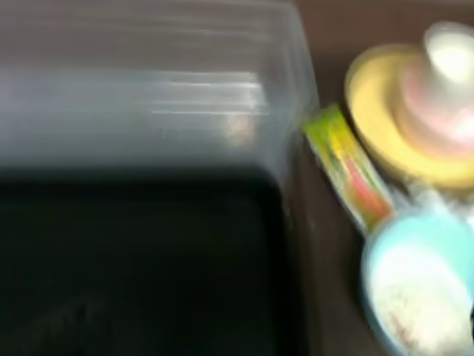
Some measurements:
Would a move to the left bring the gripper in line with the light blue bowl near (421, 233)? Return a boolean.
false
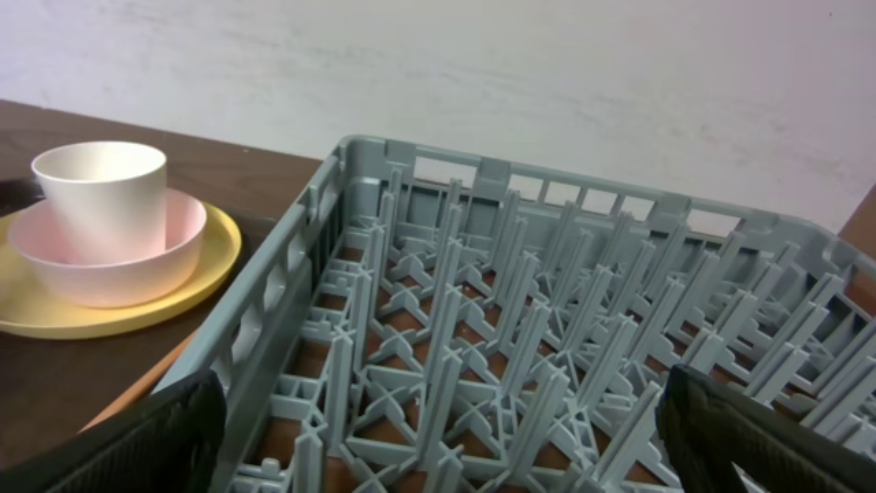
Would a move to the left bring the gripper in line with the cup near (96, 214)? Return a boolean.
true
